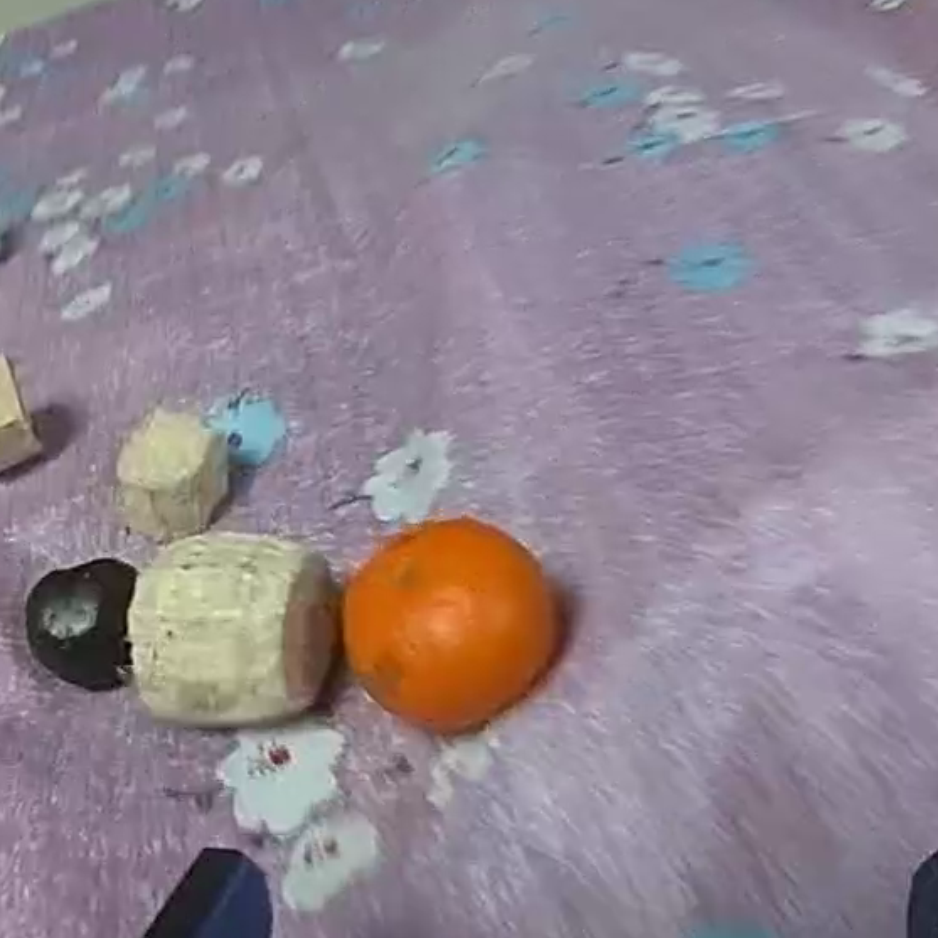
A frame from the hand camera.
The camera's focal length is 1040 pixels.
| the orange - width | 33 mm |
| the dark round fruit at column 76, row 617 depth from viewpoint | 173 mm |
| the orange range from camera | 156 mm |
